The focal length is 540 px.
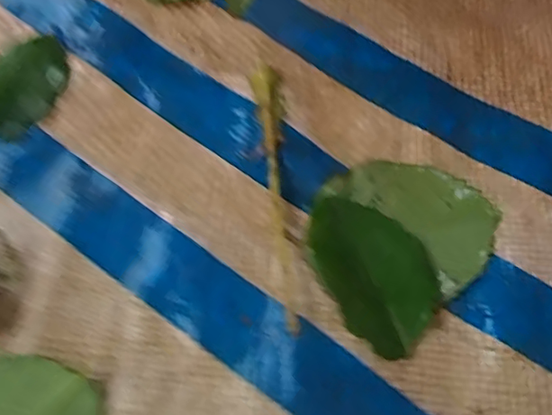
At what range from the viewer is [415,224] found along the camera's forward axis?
0.502ft

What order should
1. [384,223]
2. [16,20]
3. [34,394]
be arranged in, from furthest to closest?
[16,20]
[384,223]
[34,394]

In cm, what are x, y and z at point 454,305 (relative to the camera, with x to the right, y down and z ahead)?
(4.7, 2.6, 14.3)

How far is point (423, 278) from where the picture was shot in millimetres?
143

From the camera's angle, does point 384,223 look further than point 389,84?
No

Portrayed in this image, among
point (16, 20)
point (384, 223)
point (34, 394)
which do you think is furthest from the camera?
point (16, 20)

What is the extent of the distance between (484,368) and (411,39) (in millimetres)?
108

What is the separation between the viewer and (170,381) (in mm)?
133

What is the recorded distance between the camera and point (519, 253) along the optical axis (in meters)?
0.15

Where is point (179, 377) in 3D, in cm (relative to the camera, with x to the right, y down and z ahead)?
(-2.4, 4.2, 13.3)

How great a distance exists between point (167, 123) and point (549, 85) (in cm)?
12.1

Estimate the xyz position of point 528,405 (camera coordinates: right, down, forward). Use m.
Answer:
(0.061, 0.048, 0.130)

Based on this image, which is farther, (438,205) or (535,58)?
(535,58)

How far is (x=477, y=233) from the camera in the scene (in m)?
0.15

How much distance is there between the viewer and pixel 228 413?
0.13m

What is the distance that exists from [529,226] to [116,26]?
0.14 m

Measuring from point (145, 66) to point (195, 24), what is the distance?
2.2 cm

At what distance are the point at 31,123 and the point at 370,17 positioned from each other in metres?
0.12

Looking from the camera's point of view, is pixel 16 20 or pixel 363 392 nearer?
pixel 363 392

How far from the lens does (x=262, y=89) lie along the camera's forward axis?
166 millimetres

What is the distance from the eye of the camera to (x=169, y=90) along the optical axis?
170 millimetres

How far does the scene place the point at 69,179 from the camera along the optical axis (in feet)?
0.51
